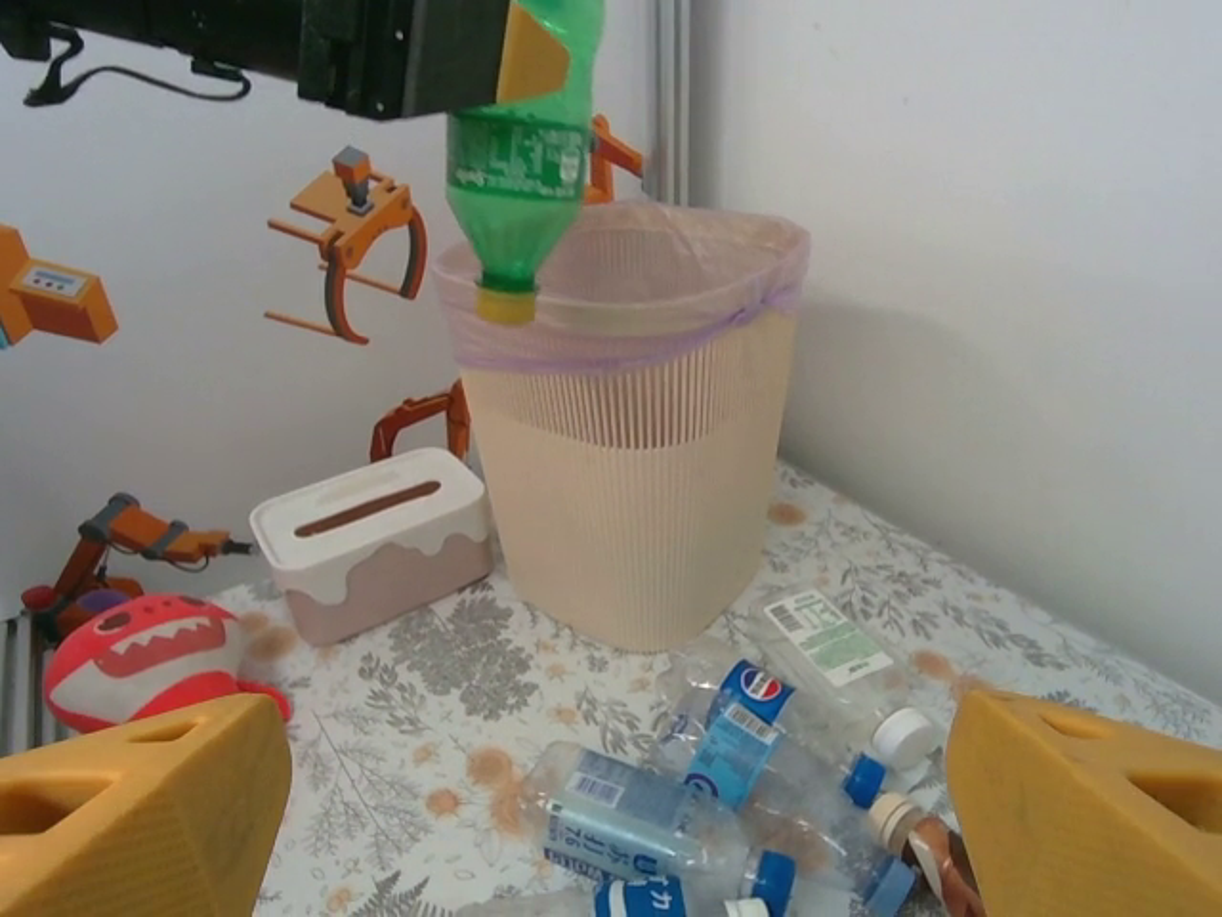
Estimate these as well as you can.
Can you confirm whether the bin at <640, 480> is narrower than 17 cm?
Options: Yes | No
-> No
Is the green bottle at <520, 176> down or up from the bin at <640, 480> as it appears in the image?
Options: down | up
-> up
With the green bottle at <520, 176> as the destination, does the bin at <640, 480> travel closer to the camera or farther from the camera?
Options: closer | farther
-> closer
